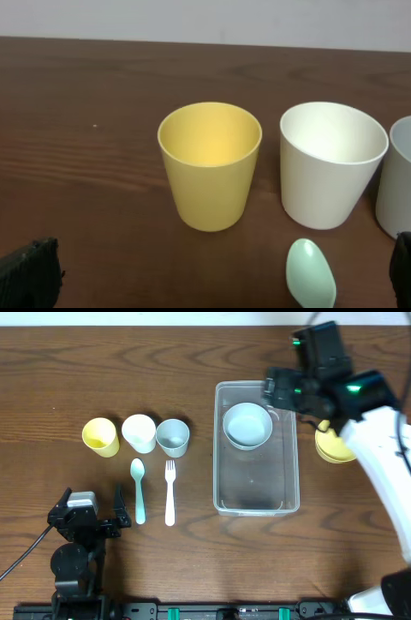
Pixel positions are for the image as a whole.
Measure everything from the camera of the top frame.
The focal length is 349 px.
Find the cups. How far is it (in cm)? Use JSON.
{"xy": [334, 178], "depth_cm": 23.3}
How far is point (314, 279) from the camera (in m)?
0.238
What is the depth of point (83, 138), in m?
0.383
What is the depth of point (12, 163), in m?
0.350
